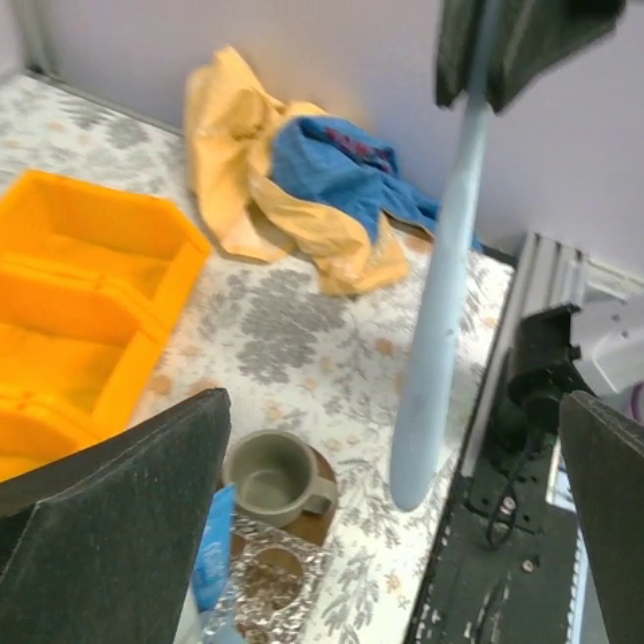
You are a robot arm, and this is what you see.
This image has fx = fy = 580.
Tell me the sideways offset of the handle at [419, 430] relative to the end effector.
0.7cm to the right

